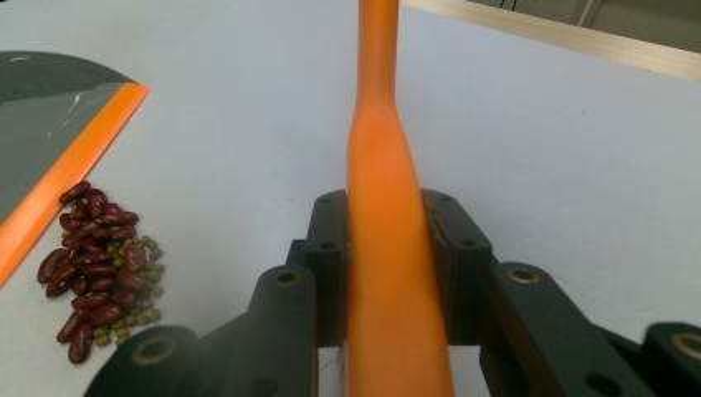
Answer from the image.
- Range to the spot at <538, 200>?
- Roughly 0.191 metres.
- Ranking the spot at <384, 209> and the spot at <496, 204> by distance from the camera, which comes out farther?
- The spot at <496, 204>.
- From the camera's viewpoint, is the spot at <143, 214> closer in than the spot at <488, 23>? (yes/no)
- Yes.
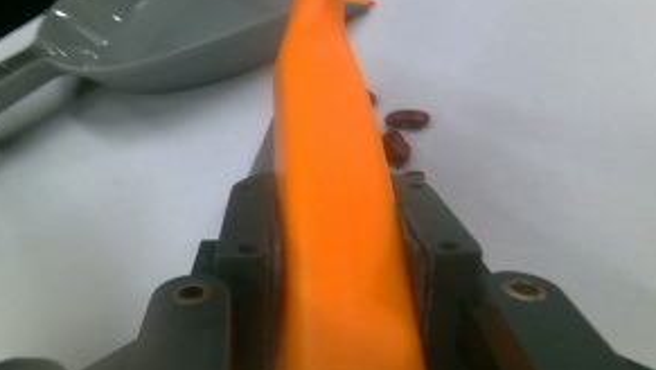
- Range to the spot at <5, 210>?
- Roughly 0.222 metres.
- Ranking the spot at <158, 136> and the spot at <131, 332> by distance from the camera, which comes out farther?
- The spot at <158, 136>.
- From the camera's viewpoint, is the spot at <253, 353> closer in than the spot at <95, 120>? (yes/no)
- Yes.
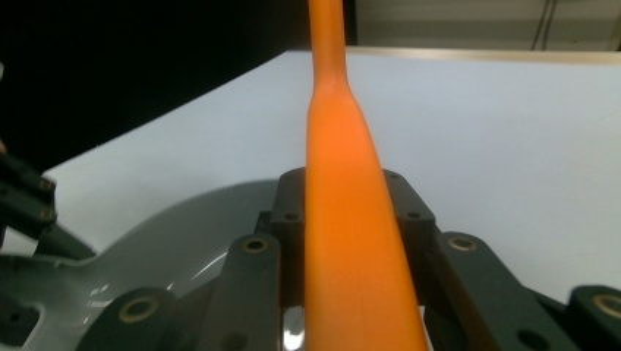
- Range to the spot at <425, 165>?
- Roughly 0.226 metres.
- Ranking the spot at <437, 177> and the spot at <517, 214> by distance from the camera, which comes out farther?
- The spot at <437, 177>.
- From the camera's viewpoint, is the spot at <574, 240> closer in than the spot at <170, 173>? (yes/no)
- Yes.
